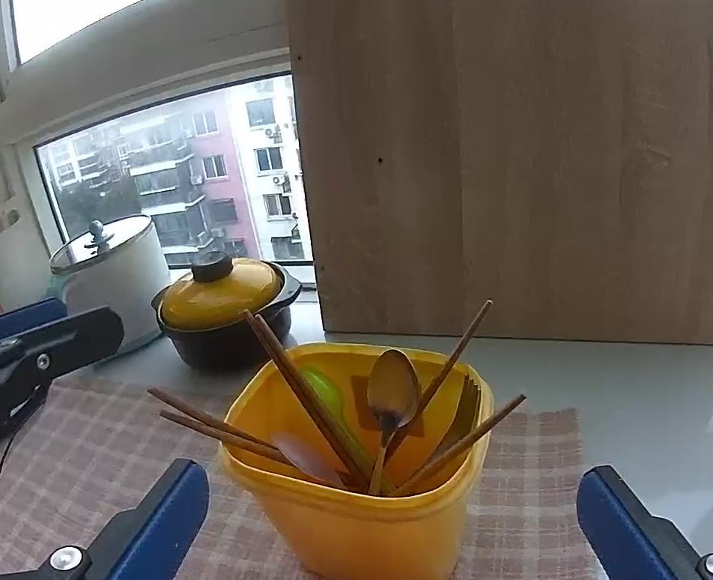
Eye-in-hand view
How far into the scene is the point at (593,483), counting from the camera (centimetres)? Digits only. 9.6
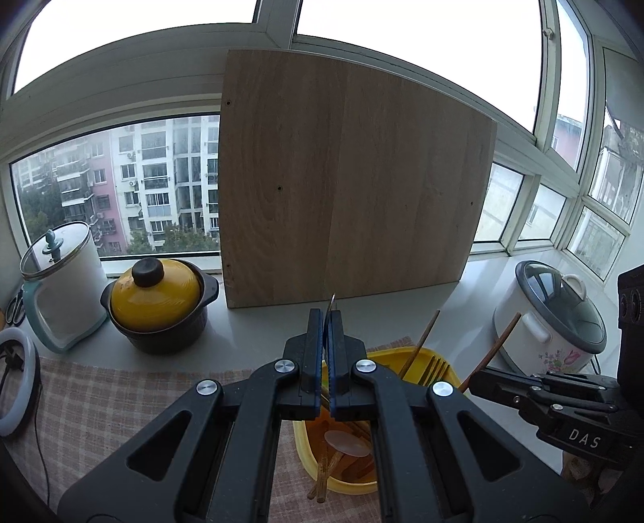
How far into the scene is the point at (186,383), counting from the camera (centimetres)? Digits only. 26.7
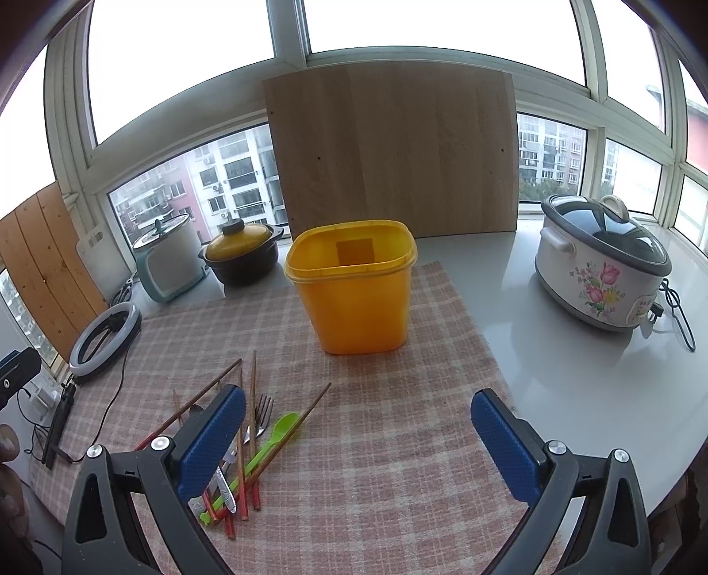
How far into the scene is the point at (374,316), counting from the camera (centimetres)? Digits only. 30.7
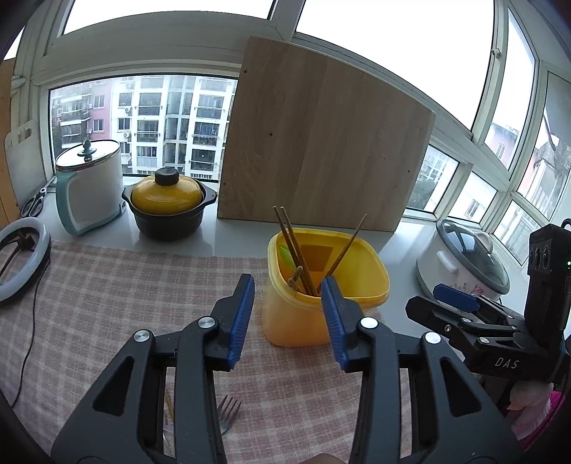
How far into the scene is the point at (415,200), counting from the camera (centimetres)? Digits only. 81.9
